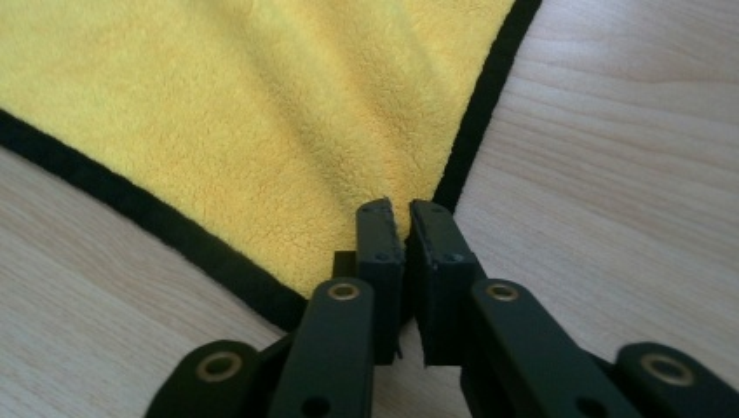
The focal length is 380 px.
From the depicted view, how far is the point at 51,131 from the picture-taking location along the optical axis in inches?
5.05

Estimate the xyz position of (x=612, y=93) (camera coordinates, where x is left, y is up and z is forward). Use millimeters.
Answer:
(-93, 44, 143)

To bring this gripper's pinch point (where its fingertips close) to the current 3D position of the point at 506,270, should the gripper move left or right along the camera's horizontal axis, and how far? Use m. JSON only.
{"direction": "right", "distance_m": 0.033}

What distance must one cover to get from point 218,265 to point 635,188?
0.137m

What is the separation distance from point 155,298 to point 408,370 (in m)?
0.075

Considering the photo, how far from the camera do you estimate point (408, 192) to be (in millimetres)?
106

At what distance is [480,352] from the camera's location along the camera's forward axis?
6.6 centimetres

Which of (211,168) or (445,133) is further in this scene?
(445,133)

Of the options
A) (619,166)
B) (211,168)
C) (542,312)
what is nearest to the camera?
(542,312)

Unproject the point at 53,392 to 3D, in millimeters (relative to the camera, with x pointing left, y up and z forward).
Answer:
(82, -48, 98)

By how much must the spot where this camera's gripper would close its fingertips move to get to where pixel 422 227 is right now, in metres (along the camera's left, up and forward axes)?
(-0.003, 0.002, -0.028)

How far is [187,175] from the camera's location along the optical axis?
0.105m

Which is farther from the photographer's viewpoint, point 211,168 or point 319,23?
point 319,23

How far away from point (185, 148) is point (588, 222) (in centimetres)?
12.7

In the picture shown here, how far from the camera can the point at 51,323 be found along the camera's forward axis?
0.105 metres

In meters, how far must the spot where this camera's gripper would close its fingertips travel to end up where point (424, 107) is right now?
0.048

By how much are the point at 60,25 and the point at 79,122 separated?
0.153 feet

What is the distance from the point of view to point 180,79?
0.406 ft

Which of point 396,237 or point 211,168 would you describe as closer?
point 396,237

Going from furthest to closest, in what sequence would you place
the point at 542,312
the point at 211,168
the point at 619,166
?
the point at 619,166 → the point at 211,168 → the point at 542,312

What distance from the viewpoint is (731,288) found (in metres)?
0.115

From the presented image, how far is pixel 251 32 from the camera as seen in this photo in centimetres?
13.9

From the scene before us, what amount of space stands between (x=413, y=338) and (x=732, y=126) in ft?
0.465

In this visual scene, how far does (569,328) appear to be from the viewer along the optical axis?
0.109 metres

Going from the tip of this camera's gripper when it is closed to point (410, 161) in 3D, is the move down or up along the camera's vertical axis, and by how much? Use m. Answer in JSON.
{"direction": "up", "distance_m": 0.021}

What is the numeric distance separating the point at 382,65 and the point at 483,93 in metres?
0.041

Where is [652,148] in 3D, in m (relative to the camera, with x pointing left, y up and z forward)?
(-0.101, 0.021, 0.134)
